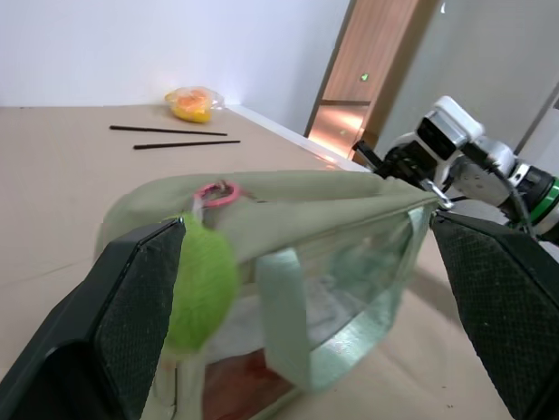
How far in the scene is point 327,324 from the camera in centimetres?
21.6

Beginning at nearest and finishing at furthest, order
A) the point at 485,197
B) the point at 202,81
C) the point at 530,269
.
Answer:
the point at 530,269, the point at 485,197, the point at 202,81

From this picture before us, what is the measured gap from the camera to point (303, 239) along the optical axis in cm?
17.3

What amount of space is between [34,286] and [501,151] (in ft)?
1.41

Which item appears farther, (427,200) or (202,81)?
(202,81)

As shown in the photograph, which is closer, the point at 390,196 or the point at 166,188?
the point at 166,188

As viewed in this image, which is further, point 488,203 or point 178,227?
point 488,203

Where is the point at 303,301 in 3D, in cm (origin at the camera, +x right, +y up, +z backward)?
(1.2, -4.3, -16.8)

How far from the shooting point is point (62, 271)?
290 millimetres

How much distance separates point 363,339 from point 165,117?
1.932ft

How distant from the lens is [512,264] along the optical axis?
0.07m

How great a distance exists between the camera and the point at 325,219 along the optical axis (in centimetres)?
18.8

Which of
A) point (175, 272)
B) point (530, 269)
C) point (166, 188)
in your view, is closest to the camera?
point (530, 269)

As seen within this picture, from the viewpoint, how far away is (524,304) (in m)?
0.07

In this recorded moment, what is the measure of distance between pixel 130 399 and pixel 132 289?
2.0 centimetres

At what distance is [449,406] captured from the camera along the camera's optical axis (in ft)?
0.96

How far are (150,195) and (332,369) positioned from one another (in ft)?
0.49

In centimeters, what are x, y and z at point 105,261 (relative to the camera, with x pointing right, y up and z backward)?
(-3.5, -1.0, -7.1)

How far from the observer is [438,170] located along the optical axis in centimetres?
35.3

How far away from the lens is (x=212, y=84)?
2.673 ft

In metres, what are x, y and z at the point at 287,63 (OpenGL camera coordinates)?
(0.023, 0.404, -0.983)

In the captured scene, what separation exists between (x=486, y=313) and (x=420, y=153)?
0.30 meters
